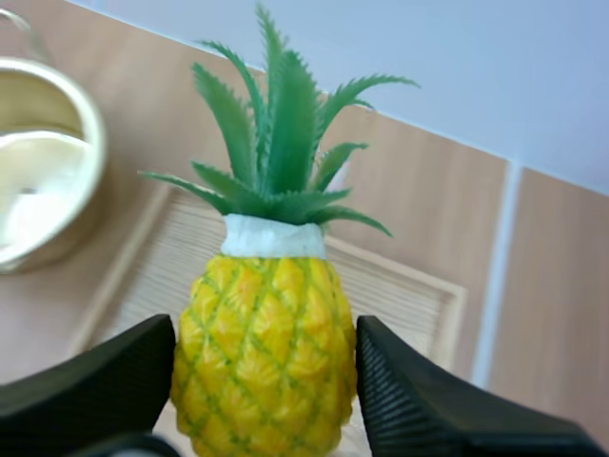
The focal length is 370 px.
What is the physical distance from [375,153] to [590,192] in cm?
21.8

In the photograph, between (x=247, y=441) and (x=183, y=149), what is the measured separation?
28.4 centimetres

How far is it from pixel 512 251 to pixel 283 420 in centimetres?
30.7

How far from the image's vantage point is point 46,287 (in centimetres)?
27.9

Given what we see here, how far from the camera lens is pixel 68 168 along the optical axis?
0.296 m

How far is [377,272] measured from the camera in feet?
0.985

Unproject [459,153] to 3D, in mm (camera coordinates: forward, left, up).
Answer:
(359, -149, 76)

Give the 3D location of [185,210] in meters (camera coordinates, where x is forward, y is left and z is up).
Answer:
(0.301, 0.099, 0.017)

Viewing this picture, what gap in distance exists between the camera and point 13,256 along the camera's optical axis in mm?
241

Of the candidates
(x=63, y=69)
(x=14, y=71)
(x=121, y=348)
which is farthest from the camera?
(x=63, y=69)

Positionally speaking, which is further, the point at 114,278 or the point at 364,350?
the point at 114,278

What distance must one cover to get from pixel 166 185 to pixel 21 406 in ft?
0.851

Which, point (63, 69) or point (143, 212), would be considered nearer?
point (143, 212)

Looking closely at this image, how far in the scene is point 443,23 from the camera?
261mm

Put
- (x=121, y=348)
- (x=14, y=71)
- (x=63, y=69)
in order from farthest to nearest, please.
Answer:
(x=63, y=69) → (x=14, y=71) → (x=121, y=348)

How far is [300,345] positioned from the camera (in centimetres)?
9.5

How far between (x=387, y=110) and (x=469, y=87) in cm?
8.0

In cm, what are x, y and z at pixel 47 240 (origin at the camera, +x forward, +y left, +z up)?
(24.6, 17.5, -0.6)

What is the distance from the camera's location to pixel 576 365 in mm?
304

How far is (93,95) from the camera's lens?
1.103 ft

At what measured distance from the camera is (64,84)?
271mm

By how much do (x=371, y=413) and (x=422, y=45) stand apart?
10.89 inches
